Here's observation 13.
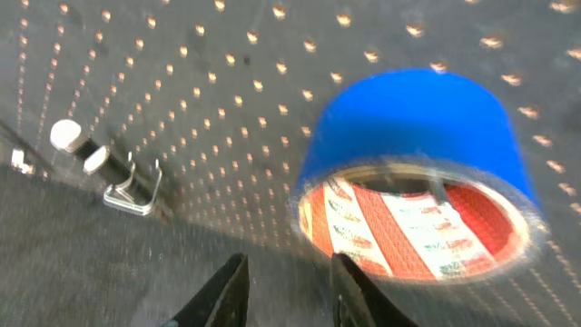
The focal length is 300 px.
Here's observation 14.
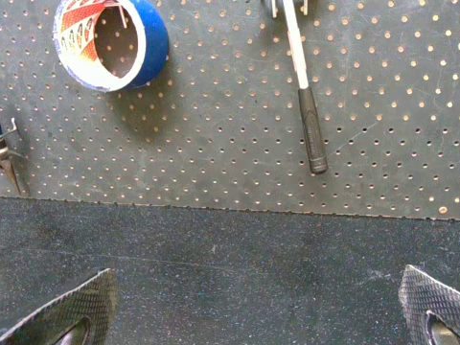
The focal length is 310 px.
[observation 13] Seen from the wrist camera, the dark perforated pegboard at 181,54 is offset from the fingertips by 0.057 meters to the left.
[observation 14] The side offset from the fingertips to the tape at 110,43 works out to 0.164 meters to the left.
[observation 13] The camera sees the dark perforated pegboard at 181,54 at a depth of 0.153 meters.
